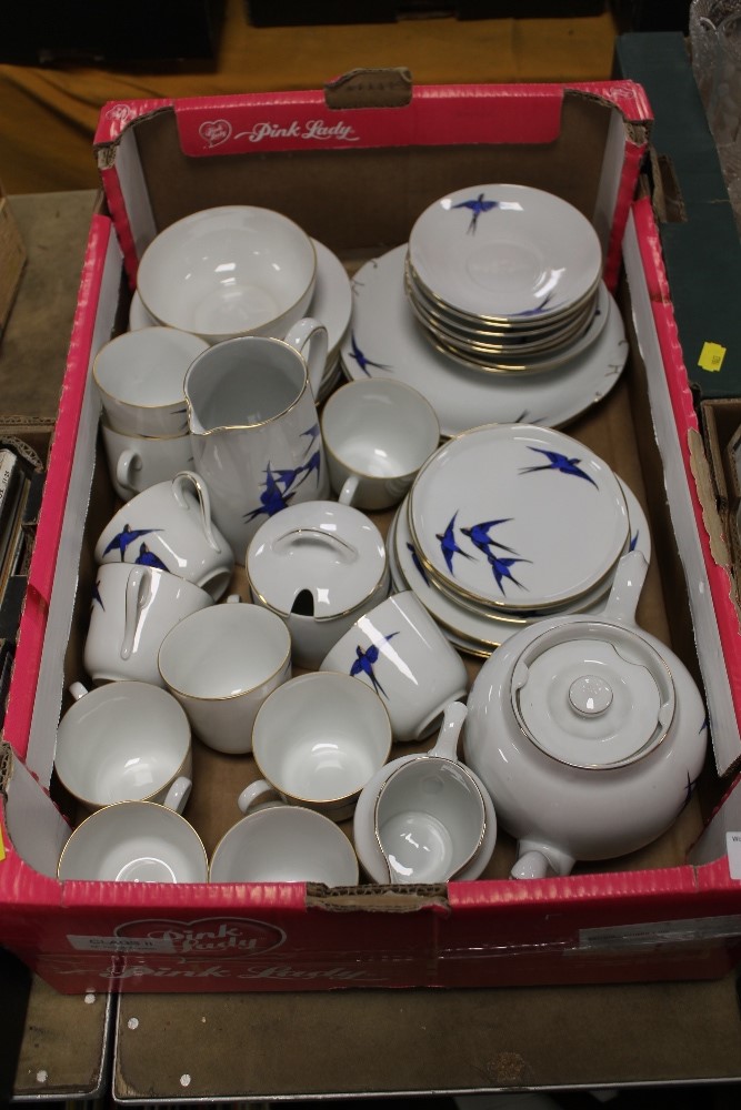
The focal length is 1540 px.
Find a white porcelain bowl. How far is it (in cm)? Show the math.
Position in the image: (228, 273)
Edge pixels: (137, 280), (314, 266)
Size in the image = √((314 − 137)² + (280 − 266)²) = 178 px
True size ≈ 14.1 cm
Depth = focal length × true size / size in the image = 1540 × 14.1 / 178 = 122.0 cm
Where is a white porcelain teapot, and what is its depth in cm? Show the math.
Position in the image: (586, 734)
Edge pixels: (552, 874), (630, 552)
Size in the image = √((630 − 552)² + (874 − 552)²) = 331 px
True size ≈ 20.2 cm
Depth = focal length × true size / size in the image = 1540 × 20.2 / 331 = 94.0 cm
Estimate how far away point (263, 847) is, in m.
0.989
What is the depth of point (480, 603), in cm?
104.2
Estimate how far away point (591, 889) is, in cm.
86.6
